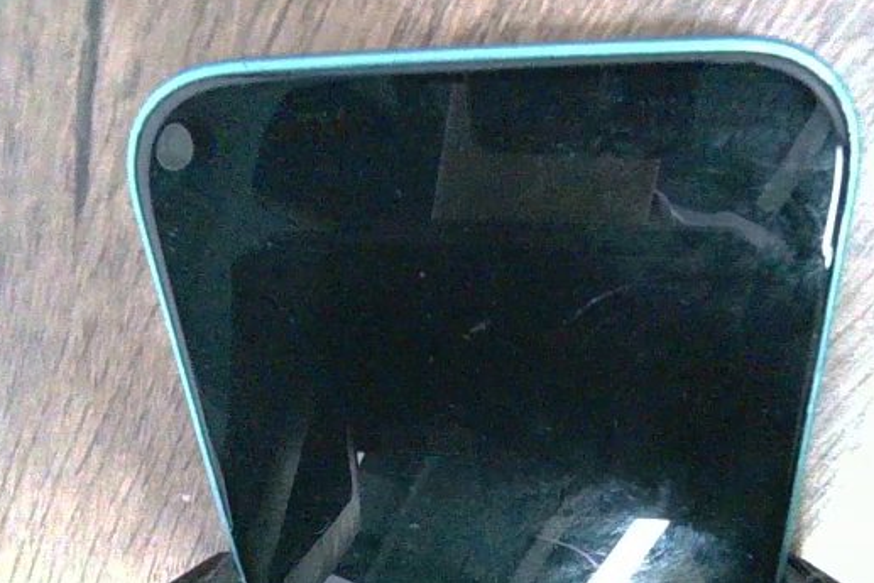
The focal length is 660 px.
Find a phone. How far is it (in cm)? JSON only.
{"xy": [496, 299], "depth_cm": 7.2}
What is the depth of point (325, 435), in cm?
8.1
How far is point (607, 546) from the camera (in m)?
0.084
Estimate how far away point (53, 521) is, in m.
0.096
